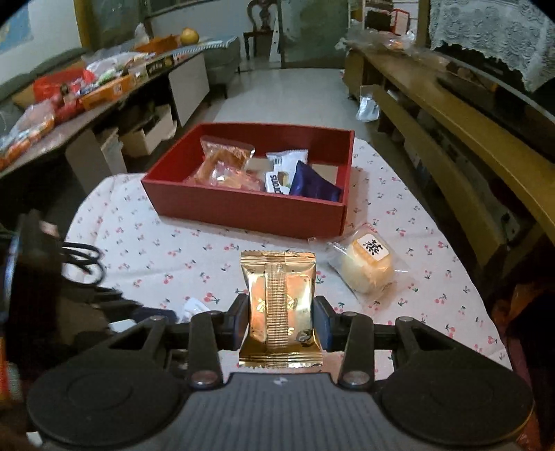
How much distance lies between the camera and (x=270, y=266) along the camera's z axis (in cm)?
15.6

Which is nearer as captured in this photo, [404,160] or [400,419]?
[400,419]

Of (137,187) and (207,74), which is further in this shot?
(207,74)

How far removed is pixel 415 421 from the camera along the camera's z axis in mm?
37

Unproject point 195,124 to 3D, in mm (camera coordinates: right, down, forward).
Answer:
(-481, -655, 1291)

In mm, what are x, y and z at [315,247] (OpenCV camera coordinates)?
(43, 8, 324)

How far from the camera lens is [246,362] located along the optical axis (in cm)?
12.9

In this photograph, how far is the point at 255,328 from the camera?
13.9 cm

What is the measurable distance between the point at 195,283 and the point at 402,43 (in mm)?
1115

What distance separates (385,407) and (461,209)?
42.0 centimetres

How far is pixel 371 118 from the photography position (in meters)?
0.883

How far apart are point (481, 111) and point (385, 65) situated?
0.386 metres

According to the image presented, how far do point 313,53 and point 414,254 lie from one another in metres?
2.646

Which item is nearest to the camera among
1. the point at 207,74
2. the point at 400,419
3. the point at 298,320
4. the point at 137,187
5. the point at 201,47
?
the point at 400,419

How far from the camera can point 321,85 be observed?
67.09 inches

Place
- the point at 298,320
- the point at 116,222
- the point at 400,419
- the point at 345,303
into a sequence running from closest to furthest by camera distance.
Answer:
the point at 400,419 < the point at 298,320 < the point at 345,303 < the point at 116,222

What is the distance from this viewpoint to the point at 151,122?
33.10 inches

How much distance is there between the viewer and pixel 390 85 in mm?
690

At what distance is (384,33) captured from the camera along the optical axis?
32.05 inches

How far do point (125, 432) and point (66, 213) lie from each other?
29.17 inches

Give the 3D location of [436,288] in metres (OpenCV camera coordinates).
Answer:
(0.193, 0.059, 0.275)

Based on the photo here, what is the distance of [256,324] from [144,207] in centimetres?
35.2

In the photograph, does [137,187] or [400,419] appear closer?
[400,419]
